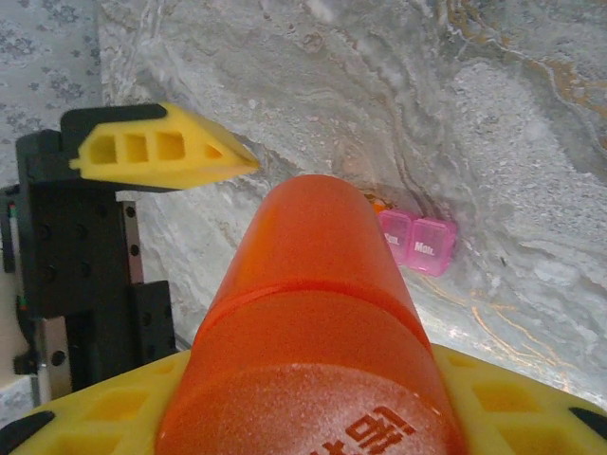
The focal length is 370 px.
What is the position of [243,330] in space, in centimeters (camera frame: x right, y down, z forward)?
(-1.0, 1.7, 6.0)

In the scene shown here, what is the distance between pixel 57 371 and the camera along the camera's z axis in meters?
0.15

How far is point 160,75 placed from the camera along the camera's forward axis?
485 mm

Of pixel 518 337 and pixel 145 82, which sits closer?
pixel 518 337

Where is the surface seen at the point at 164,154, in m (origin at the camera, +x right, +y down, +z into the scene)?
(-0.051, -0.027, 0.134)

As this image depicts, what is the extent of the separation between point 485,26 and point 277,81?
0.19 m

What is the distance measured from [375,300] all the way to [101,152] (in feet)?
0.38

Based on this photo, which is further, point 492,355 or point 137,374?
point 492,355

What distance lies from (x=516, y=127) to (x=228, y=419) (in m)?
0.26

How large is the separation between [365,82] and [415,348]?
27.8 cm

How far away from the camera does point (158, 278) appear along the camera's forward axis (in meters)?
0.59

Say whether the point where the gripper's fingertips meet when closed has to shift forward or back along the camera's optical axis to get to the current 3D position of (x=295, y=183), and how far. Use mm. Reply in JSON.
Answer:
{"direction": "forward", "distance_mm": 45}

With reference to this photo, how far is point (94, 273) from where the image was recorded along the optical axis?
0.16m

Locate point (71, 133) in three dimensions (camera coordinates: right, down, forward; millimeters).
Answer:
(-85, -35, 134)

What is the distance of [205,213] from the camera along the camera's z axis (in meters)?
0.48

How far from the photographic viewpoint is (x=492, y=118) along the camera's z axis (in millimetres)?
247

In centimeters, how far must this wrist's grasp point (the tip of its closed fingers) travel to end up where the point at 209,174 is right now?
8.4

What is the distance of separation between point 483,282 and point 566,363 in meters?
0.07

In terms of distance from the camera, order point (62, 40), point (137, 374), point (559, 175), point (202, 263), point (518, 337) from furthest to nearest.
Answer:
point (62, 40), point (202, 263), point (518, 337), point (559, 175), point (137, 374)

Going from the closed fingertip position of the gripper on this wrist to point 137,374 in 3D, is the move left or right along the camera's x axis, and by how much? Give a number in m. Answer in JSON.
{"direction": "left", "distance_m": 0.035}

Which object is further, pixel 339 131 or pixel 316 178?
pixel 339 131

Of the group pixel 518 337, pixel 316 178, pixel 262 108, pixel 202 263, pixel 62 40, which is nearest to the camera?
pixel 316 178

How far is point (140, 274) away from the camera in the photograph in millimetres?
184

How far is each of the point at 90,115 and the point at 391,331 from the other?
0.430ft

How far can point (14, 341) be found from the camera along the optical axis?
141 millimetres

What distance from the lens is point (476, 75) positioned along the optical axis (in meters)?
0.25

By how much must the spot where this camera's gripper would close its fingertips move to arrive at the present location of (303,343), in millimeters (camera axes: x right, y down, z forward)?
(-1, -19, -39)
